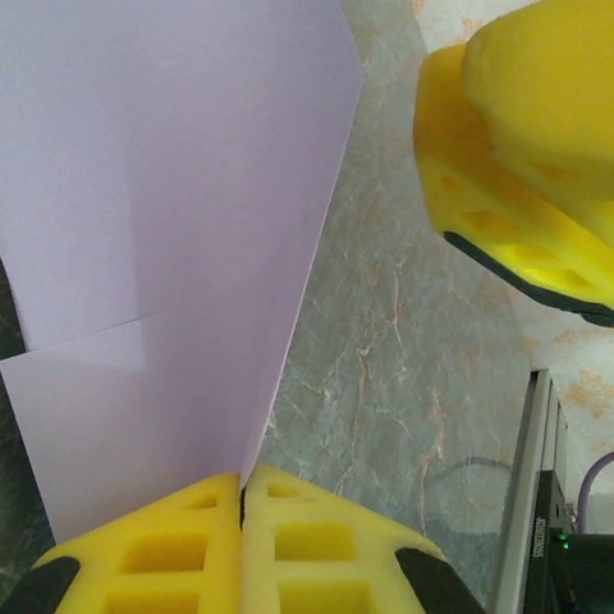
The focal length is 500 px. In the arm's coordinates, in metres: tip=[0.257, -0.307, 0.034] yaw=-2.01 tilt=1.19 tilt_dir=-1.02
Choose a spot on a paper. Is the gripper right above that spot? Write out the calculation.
Paper: at (157, 140)
Where the gripper would land: (164, 500)
Error right in the image ≈ -0.021 m
Error up in the image ≈ 0.076 m
Image right, in the arm's axes = (cos(yaw), sin(yaw)) = (cos(-2.01), sin(-2.01)) = (-0.425, -0.905)
Image up, in the arm's axes = (-sin(yaw), cos(yaw)) = (0.905, -0.425)
Move = error right × image right + error up × image up = -0.021 × (-0.425, -0.905) + 0.076 × (0.905, -0.425) = (0.078, -0.013) m
Target = tip + move = (0.257, -0.307) + (0.078, -0.013) = (0.335, -0.320) m
Length of the move = √(0.078² + (-0.013)²) = 0.079 m
Lined up (within 0.02 m)? 0.079 ≥ 0.02, so no
